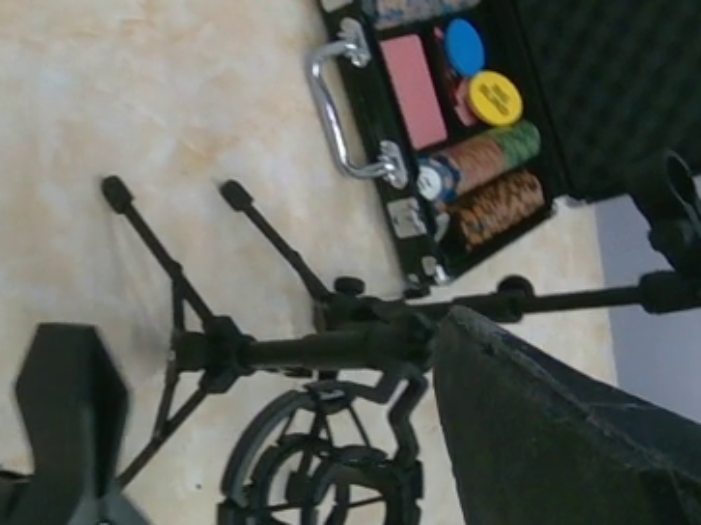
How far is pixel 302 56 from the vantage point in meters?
0.627

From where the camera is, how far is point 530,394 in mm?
112

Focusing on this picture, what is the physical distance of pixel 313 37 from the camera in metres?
0.640

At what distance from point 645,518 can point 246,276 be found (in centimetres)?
48.3

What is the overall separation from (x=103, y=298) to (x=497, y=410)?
385 mm

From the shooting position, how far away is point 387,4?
0.642 meters

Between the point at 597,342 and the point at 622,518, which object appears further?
the point at 597,342

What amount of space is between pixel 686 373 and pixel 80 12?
2.461ft

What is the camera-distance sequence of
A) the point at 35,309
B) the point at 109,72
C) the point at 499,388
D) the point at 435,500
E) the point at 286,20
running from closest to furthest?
the point at 499,388 < the point at 35,309 < the point at 109,72 < the point at 286,20 < the point at 435,500

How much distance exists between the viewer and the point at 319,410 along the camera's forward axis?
341 mm

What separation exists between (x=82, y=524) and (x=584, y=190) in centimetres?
69.3

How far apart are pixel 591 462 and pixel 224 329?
1.222ft

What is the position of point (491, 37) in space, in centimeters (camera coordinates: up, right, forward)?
(20.5, 12.4, 78.5)

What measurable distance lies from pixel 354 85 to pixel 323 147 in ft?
0.182

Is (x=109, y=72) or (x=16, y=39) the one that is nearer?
(x=16, y=39)

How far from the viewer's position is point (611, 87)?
31.28 inches

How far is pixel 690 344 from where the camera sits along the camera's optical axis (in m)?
0.962

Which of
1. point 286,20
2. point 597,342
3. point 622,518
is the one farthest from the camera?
point 597,342

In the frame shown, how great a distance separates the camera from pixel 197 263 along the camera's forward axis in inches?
20.84

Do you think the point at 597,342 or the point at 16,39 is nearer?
the point at 16,39

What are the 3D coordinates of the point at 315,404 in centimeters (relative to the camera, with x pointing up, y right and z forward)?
(-5.6, -1.5, 34.0)

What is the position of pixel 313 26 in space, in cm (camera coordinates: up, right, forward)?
(18.2, -2.9, 64.2)

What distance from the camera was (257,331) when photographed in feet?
1.846
